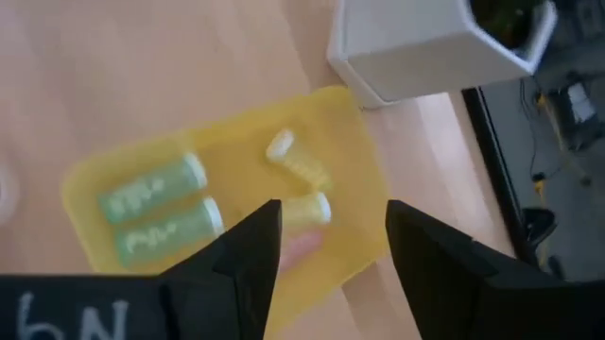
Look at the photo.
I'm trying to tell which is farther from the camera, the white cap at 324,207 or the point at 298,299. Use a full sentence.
Out of the white cap at 324,207 and the point at 298,299, the one further from the camera is the white cap at 324,207.

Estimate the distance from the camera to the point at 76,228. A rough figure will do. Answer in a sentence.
The distance between the camera and the point at 76,228 comes out to 19 cm.

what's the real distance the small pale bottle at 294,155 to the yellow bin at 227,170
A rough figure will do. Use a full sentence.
The small pale bottle at 294,155 and the yellow bin at 227,170 sit about 7 cm from each other.

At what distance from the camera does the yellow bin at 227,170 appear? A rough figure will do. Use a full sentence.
Seen from the camera, the yellow bin at 227,170 lies at a depth of 25 cm.

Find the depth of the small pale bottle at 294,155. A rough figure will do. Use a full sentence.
The small pale bottle at 294,155 sits 28 cm from the camera.

